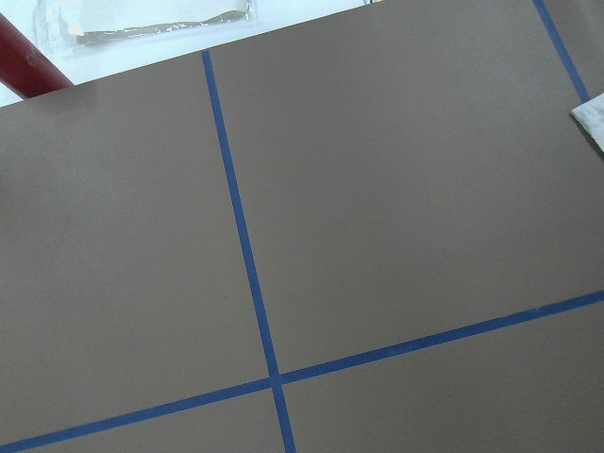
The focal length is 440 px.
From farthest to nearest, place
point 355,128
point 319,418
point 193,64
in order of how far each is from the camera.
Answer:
point 193,64, point 355,128, point 319,418

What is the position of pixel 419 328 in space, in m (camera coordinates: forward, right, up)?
(0.439, 0.117, -0.100)

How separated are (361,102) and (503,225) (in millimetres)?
206

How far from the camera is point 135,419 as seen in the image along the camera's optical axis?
44.1cm

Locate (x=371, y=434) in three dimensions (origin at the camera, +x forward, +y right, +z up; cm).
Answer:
(41.9, 6.6, -19.6)

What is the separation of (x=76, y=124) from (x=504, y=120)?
0.499 metres

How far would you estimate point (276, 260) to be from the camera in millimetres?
469

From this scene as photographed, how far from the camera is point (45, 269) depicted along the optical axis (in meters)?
0.489

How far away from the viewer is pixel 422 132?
1.609 feet

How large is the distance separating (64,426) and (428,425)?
364mm

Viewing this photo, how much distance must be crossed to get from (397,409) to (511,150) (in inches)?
11.67

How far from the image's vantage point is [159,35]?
0.656 m

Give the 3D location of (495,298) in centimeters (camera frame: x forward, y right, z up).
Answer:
(44.0, 19.4, -7.0)

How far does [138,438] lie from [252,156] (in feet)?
1.042

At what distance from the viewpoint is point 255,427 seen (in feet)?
1.410

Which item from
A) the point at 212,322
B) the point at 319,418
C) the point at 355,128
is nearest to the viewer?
the point at 319,418

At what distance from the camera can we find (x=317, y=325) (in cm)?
44.9

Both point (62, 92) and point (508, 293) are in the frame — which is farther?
point (62, 92)

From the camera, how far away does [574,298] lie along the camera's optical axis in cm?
43.3

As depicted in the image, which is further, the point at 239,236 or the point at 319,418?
the point at 239,236

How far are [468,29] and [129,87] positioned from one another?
41.3cm

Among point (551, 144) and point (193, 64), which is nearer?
point (551, 144)

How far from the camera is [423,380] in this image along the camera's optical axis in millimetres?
427
